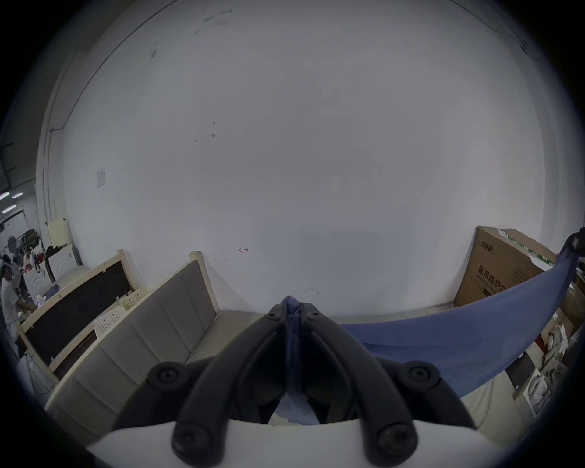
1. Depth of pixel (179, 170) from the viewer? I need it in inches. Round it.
28 inches
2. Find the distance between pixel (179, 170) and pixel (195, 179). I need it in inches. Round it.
4 inches
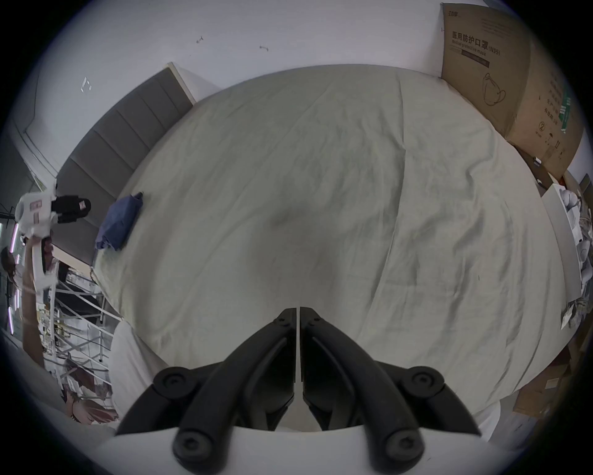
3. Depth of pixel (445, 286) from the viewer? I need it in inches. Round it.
6 inches
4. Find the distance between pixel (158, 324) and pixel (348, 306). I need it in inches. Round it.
11 inches
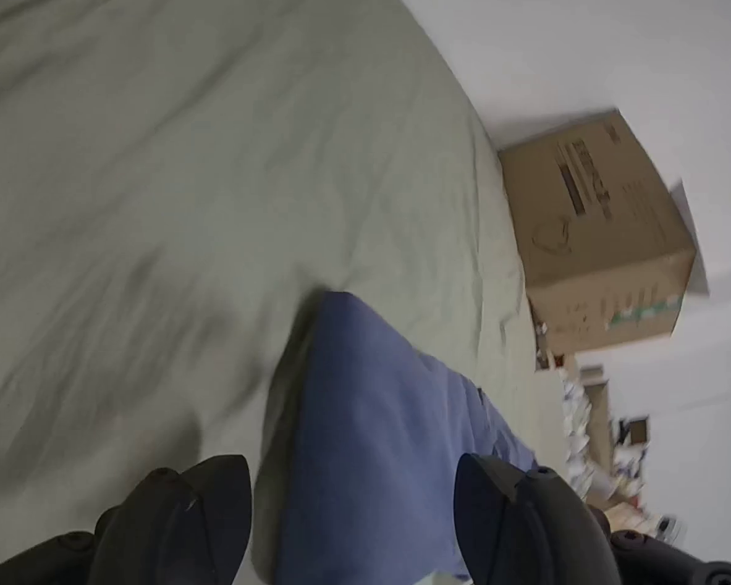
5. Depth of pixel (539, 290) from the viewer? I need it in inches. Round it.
34 inches
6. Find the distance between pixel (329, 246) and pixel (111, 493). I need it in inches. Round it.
7 inches
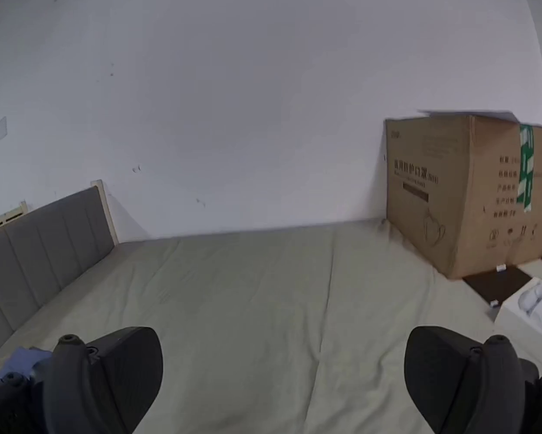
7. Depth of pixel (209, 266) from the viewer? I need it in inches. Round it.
35 inches
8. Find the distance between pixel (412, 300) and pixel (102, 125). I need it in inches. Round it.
62 inches
